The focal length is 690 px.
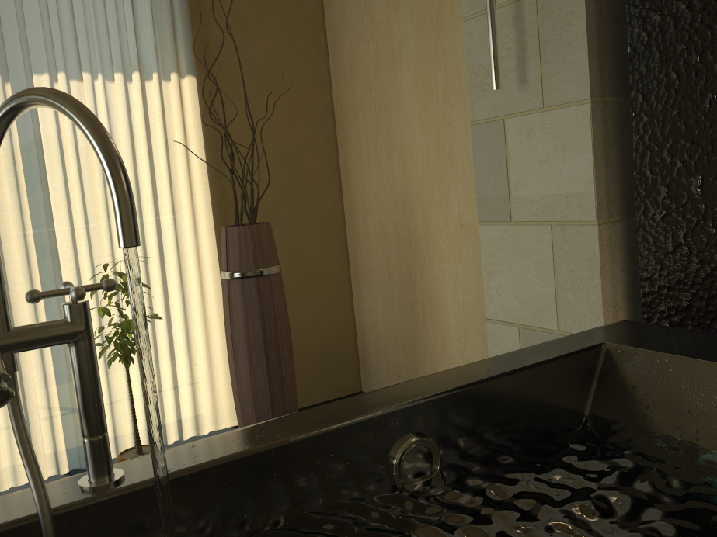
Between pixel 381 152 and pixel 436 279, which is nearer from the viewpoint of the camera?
pixel 436 279

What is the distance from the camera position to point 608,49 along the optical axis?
5.74 ft

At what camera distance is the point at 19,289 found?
271 cm

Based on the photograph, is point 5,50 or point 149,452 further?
point 5,50

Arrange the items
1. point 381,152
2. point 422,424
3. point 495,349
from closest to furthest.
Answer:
1. point 422,424
2. point 495,349
3. point 381,152

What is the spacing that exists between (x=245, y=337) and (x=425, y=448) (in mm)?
1486

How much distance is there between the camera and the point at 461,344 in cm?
284

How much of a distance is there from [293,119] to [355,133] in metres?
0.31

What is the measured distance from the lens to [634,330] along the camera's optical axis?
4.37ft

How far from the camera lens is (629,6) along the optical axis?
1610 millimetres

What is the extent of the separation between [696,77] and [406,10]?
5.16ft

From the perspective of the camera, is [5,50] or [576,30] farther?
[5,50]

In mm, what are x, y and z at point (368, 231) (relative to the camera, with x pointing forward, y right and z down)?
(3335, 49, -179)

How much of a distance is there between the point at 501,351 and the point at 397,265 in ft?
3.56

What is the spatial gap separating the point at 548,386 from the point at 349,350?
2424mm

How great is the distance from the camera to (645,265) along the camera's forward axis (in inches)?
66.0

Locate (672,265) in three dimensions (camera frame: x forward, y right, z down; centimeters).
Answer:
(162, 74, -1)

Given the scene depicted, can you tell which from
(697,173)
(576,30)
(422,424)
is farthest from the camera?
(576,30)

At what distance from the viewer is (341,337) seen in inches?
140

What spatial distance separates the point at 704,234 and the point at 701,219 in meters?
0.03

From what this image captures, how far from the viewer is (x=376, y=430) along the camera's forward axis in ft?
3.30

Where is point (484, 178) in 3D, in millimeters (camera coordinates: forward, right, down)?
(2099, 384, -276)

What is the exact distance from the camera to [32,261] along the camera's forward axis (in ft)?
8.96
